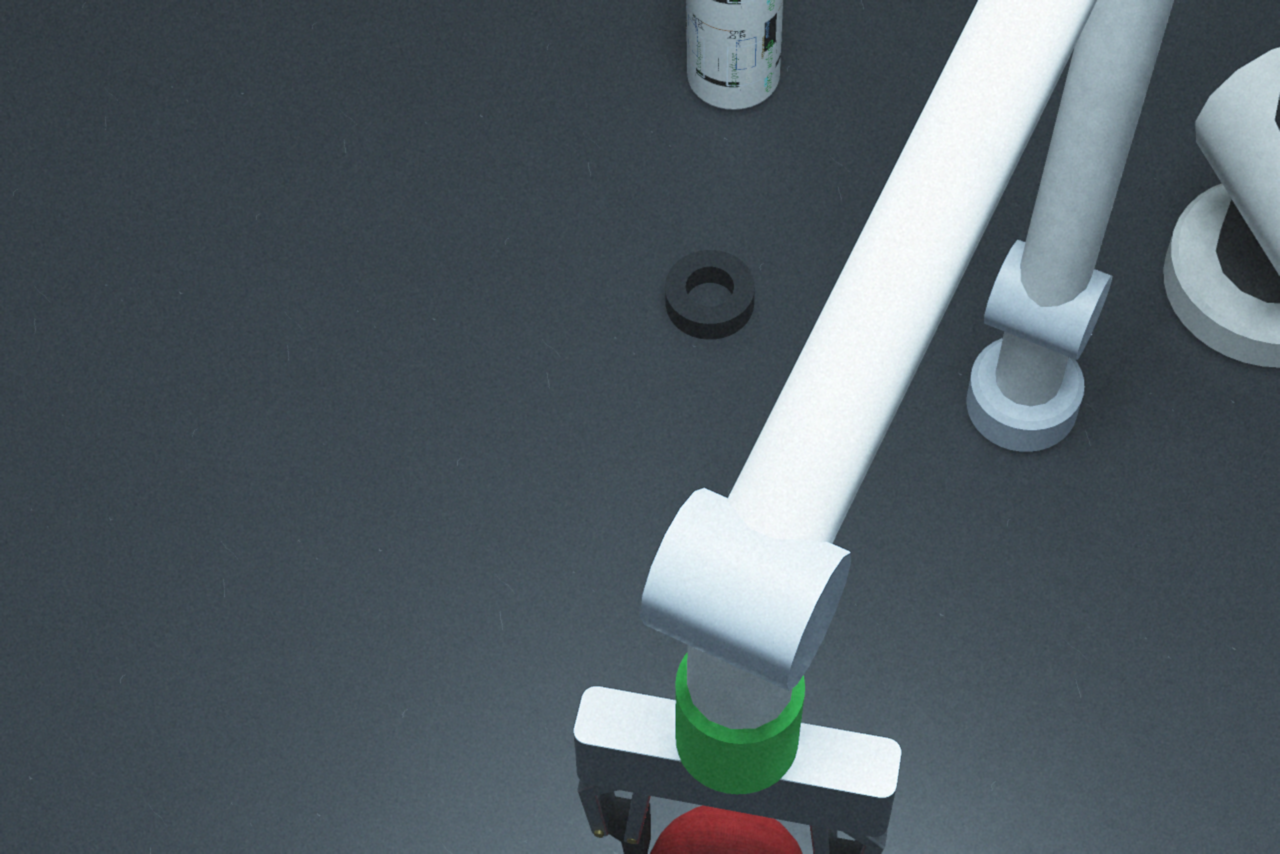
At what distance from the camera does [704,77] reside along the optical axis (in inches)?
56.70

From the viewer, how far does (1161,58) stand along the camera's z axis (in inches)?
58.11

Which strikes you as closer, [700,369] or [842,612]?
[842,612]

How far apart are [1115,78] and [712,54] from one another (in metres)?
0.42

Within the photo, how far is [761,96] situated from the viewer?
1.46 meters

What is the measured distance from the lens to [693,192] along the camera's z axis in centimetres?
142.7

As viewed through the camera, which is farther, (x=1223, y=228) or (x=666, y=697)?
(x=1223, y=228)

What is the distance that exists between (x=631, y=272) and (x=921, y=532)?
271 millimetres

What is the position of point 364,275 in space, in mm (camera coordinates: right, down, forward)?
(-187, -103, 1400)

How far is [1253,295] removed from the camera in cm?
132.6

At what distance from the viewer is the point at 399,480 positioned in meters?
1.32

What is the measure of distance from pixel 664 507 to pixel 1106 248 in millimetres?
357

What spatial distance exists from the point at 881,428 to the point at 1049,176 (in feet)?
1.39

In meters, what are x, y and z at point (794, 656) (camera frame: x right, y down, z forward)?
(0.054, 0.080, 0.718)

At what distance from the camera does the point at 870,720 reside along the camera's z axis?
122.4cm

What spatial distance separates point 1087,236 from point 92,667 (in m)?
0.64

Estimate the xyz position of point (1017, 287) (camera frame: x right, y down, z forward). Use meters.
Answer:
(0.220, -0.081, 1.204)

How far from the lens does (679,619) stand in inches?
28.81

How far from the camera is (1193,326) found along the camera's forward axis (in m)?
1.35

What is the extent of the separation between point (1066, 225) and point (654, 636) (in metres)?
0.35
